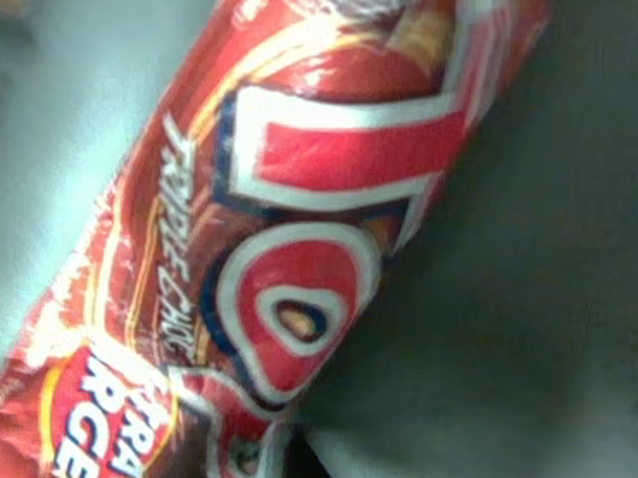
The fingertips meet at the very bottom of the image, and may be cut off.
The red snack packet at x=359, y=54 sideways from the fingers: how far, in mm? Right 14 mm.
